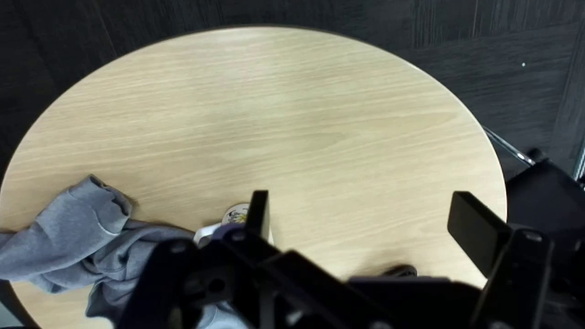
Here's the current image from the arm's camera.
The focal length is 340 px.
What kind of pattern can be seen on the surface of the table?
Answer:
It has fine, pale streaks like wood grain running across it.
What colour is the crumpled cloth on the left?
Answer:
Bluish grey
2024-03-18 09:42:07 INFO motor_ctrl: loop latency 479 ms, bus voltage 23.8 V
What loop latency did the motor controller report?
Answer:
The motor controller reported a loop latency of 479 ms.
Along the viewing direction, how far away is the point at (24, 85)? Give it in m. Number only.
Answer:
1.245
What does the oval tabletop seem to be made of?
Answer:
Wood or wood-effect laminate
